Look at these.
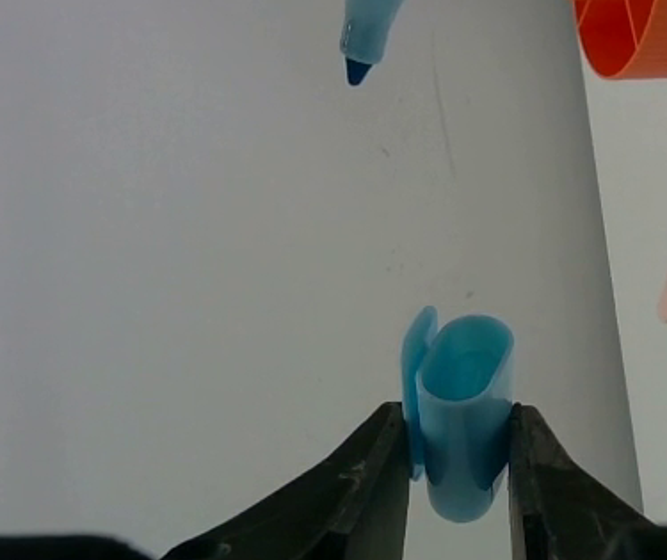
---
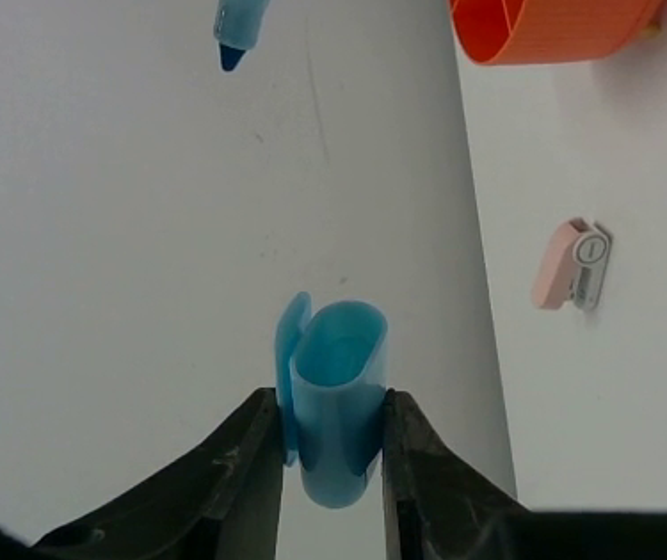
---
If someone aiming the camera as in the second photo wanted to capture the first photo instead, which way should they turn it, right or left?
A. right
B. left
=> B
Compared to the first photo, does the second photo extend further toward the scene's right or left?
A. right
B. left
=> A
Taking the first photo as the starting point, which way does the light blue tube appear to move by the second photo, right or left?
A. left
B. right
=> A
